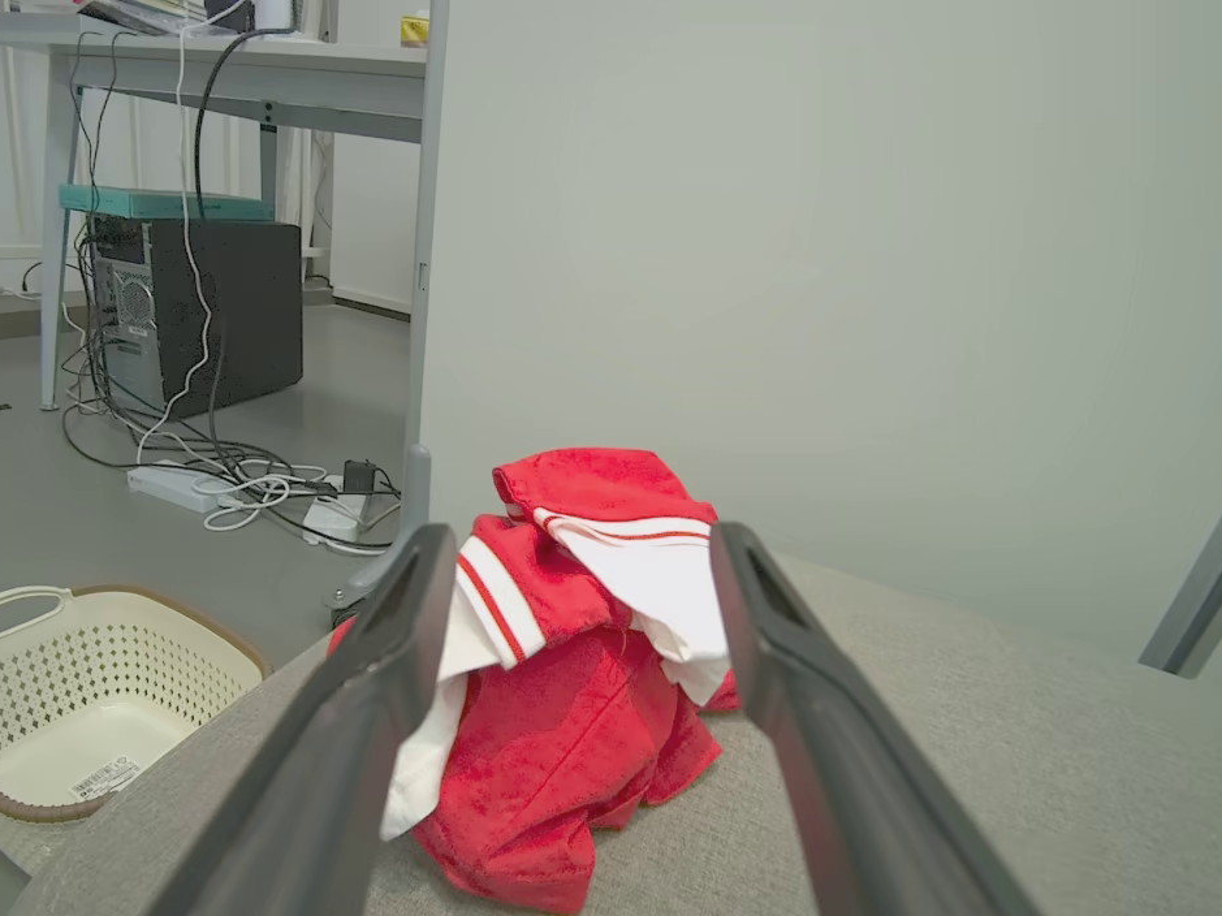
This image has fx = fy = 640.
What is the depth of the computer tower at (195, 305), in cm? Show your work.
Physical span ~ 50.3 cm
Edges: (194, 219), (198, 413)
Span in the image = sqrt((198 - 194)**2 + (413 - 219)**2) = 194 px
Distance from the camera = focal length * physical span / span in the image = 640 * 50.3 / 194 = 165.9 cm
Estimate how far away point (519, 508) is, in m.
0.296
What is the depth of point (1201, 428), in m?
0.623
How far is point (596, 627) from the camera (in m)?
0.266
